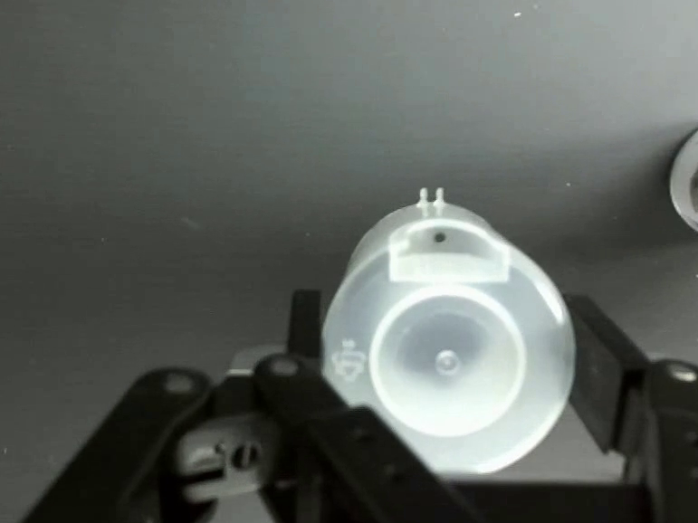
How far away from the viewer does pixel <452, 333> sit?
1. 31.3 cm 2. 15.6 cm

2

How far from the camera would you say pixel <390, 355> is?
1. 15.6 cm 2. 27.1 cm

1

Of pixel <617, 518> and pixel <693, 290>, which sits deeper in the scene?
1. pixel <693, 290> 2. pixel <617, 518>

1

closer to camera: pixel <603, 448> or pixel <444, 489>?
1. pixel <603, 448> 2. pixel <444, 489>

2

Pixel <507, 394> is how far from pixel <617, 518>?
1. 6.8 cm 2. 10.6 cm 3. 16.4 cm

1

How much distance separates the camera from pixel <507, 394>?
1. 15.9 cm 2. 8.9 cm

1

